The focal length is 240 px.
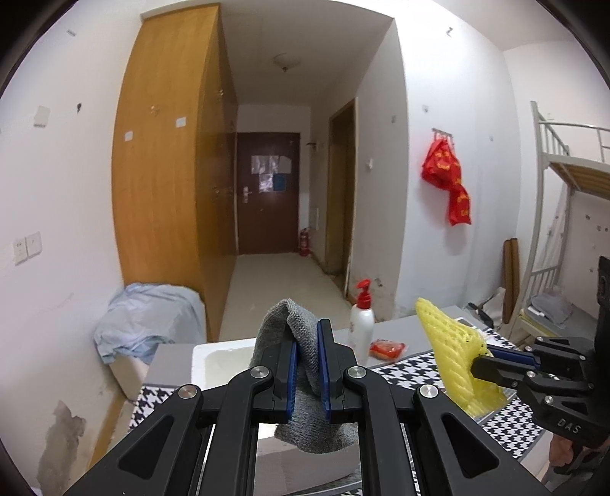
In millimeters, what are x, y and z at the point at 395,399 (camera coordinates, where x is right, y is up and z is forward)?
(30, -45, 66)

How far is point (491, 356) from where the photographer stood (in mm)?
125

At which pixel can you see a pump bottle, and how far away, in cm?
[361, 321], 41.1 cm

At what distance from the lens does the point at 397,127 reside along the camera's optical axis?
1308mm

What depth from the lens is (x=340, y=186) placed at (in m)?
2.740

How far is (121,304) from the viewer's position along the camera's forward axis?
3.429 ft

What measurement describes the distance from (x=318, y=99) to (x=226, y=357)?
148.51 inches

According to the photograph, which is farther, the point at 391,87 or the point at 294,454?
the point at 391,87

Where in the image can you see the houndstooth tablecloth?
(507, 424)

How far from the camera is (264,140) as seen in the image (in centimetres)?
338.0

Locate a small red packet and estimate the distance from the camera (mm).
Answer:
(386, 348), 489 mm

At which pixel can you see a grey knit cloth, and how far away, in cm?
(305, 382), 10.5 cm

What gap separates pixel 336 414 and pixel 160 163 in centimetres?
145.4

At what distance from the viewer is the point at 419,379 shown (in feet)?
1.352

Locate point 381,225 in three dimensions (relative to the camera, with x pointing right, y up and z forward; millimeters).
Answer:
(563, 300, 1685)

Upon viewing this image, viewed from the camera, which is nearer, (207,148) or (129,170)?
(129,170)

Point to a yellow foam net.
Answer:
[454,355]

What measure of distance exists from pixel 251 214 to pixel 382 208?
8.398 feet

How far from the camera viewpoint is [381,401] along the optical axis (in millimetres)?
63

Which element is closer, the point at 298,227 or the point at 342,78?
the point at 342,78

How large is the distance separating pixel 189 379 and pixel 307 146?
383.7cm

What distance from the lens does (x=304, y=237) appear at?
3870mm

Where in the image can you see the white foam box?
[225,359]
